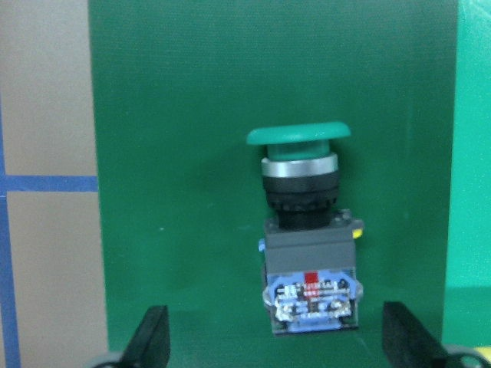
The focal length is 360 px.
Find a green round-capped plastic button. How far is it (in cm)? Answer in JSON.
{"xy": [304, 141], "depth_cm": 13.0}
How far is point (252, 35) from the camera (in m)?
0.14
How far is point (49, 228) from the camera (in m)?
0.22
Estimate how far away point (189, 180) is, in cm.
15.1
